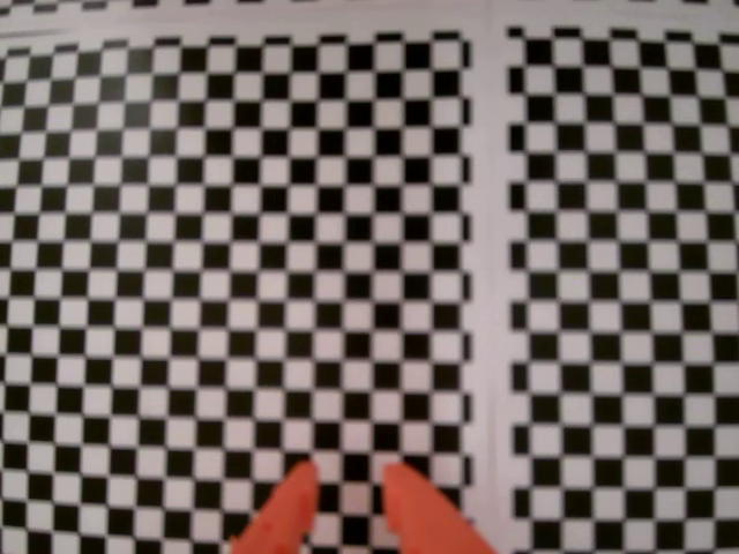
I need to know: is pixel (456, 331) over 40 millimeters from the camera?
yes

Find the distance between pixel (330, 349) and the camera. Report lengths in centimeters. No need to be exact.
9 centimeters

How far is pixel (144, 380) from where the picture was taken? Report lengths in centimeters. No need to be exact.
9 centimeters

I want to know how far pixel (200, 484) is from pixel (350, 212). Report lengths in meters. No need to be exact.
0.07 meters

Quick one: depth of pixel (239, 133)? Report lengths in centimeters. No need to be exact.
9 centimeters

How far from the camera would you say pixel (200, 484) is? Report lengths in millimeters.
92 millimeters

